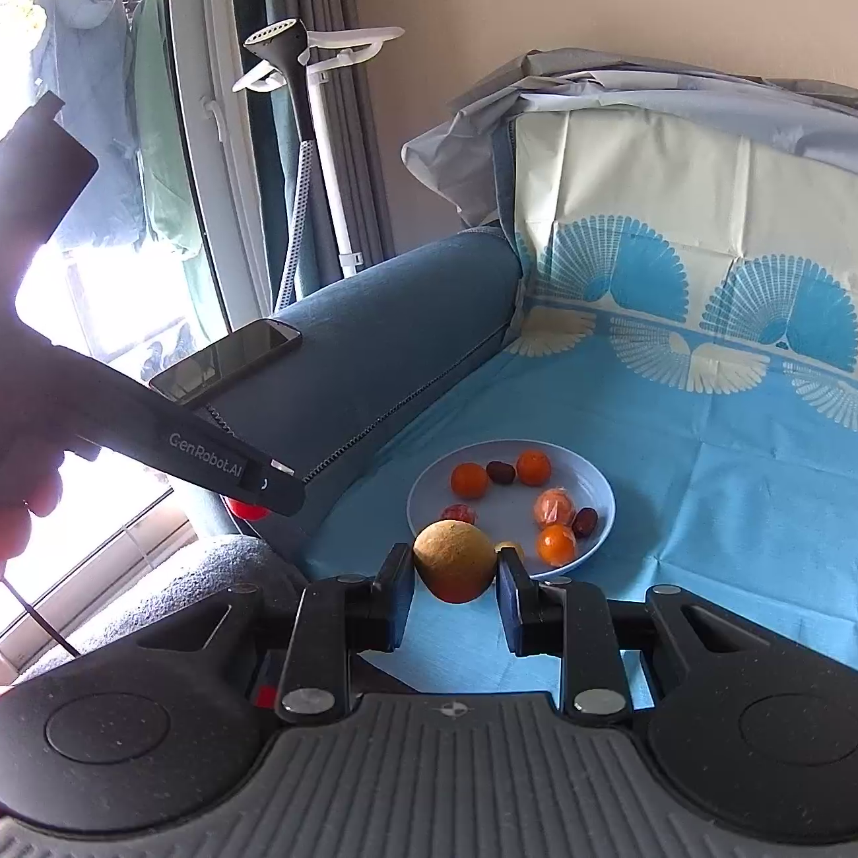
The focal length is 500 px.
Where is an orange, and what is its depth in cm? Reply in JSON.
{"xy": [557, 543], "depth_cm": 41.1}
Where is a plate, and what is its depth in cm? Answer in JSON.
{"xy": [505, 511], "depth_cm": 48.7}
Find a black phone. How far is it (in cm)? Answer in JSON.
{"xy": [197, 377], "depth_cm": 43.5}
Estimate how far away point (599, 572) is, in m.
0.415
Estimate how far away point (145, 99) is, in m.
1.029
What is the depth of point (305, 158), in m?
0.807
